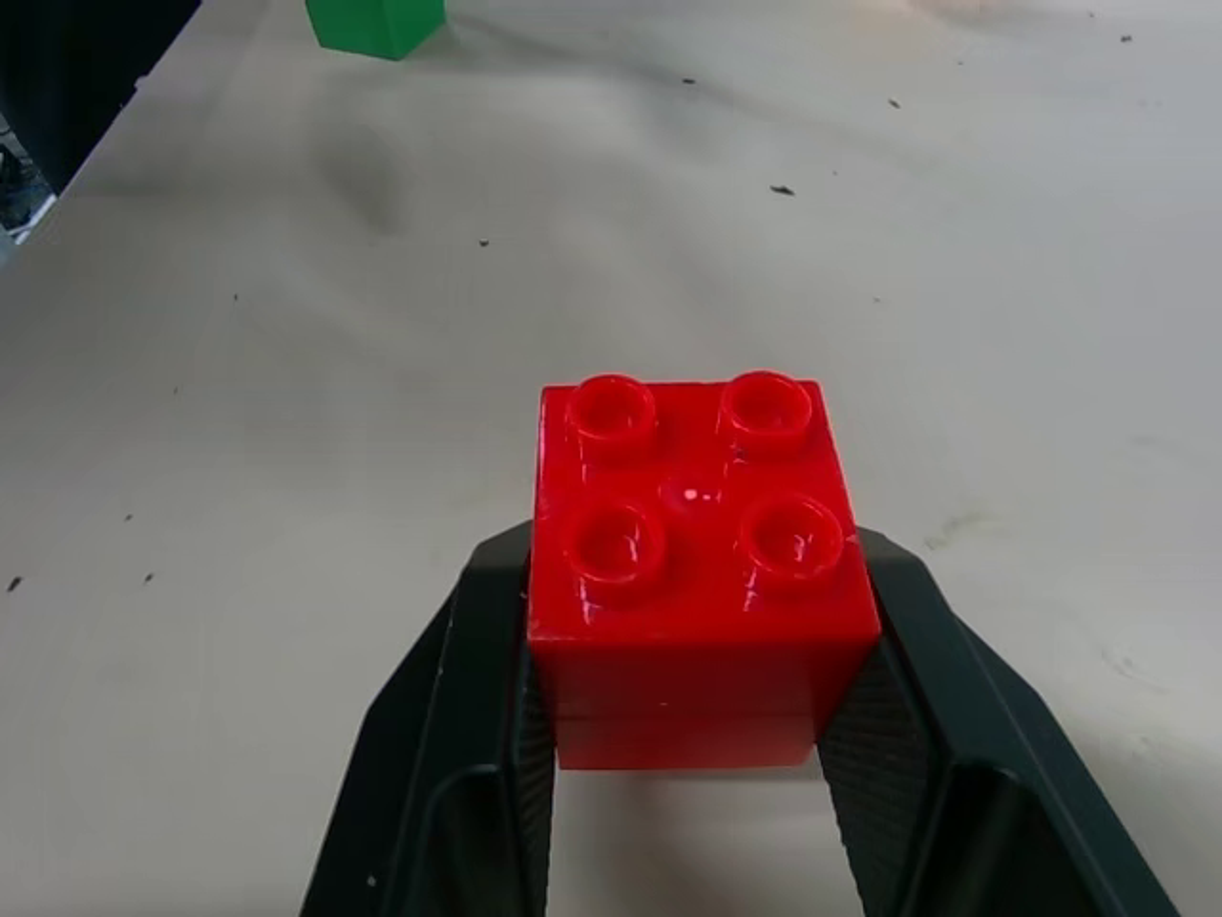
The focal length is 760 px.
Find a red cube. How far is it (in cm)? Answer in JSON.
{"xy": [701, 629], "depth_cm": 6.6}
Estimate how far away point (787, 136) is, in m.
0.199
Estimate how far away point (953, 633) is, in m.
0.068
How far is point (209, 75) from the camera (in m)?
0.229
